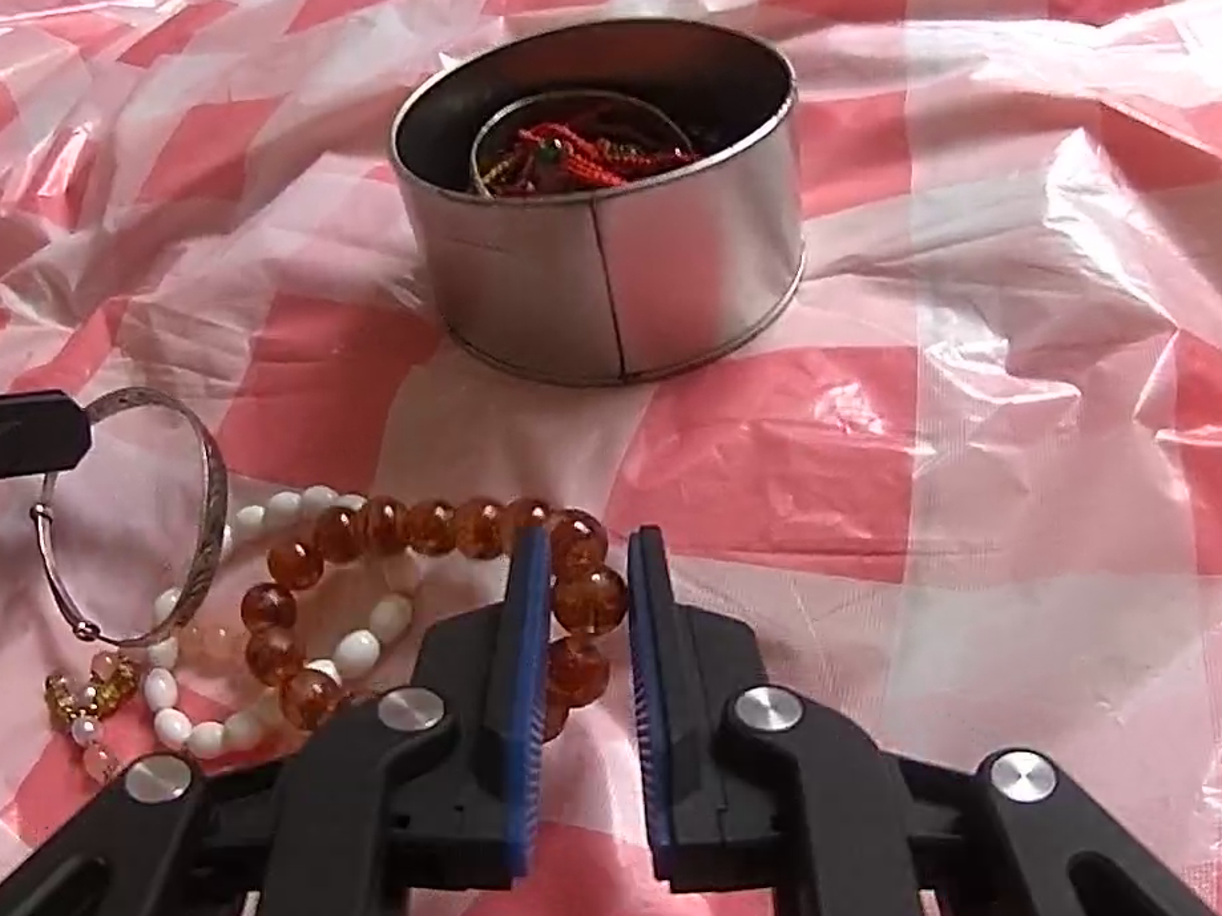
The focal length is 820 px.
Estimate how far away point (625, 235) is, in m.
0.159
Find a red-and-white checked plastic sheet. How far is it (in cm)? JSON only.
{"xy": [1186, 426], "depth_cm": 12.7}
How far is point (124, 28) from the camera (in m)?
0.406
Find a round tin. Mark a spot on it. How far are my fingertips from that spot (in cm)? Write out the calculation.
Where the fingertips would meet: at (597, 581), depth: about 12.9 cm
Round tin: at (640, 282), depth: about 16.6 cm
Ahead = object depth - fingertip depth = 16.6 - 12.9 = 3.7 cm
Right of the fingertips: about 0.9 cm
Down from the fingertips: about -5.2 cm
Total distance = sqrt(ahead^2 + right^2 + down^2) = sqrt(3.7^2 + 0.9^2 + (-5.2)^2) = 6.4 cm
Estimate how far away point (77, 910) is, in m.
0.049
